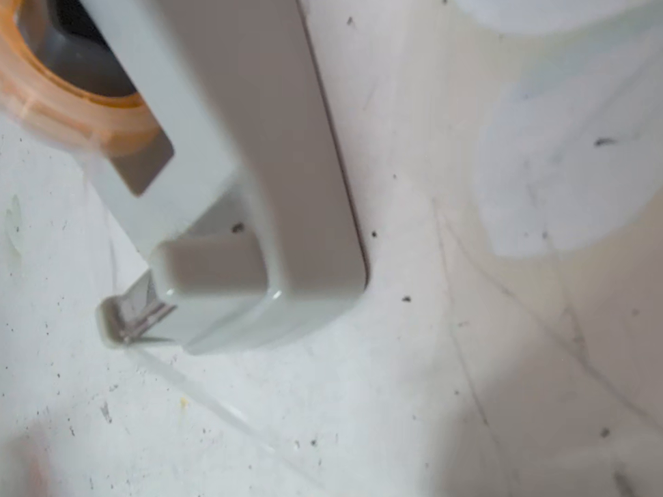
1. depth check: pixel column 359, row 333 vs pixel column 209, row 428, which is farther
pixel column 209, row 428
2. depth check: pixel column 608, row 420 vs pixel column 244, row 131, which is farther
pixel column 244, row 131
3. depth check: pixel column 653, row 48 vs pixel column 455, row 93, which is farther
pixel column 455, row 93
